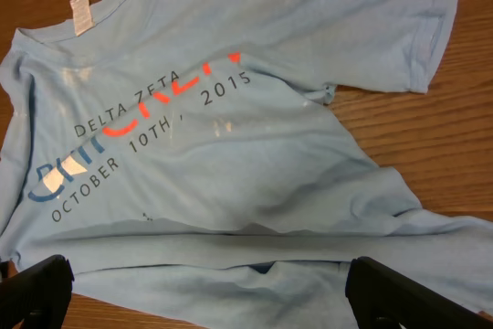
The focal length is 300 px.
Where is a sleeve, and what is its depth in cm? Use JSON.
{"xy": [372, 48], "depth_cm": 29.2}
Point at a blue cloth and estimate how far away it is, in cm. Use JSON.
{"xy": [184, 175], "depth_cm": 33.4}
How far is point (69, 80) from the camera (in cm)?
37.5
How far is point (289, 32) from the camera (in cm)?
31.2
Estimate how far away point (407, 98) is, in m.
0.285
